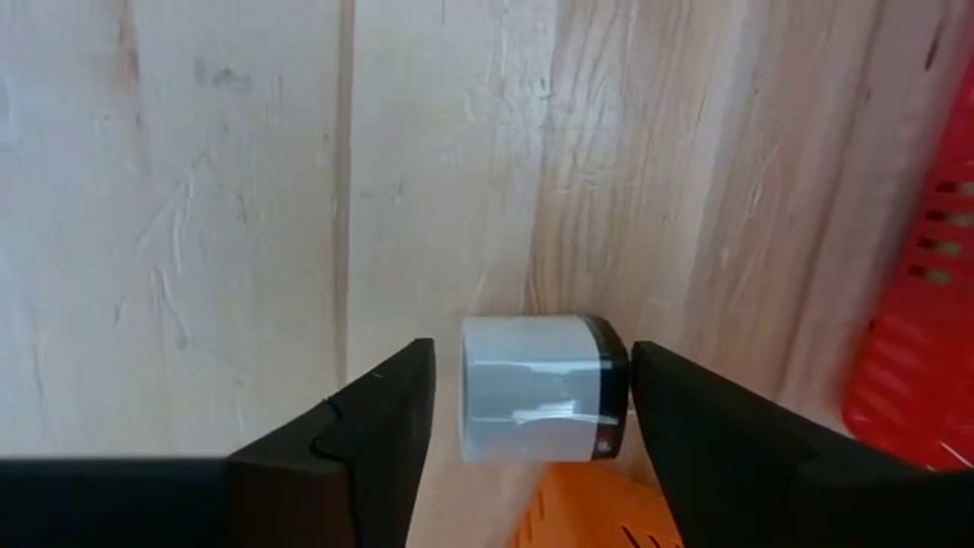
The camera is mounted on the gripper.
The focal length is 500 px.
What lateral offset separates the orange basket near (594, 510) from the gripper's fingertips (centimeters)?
Right 1.5 cm
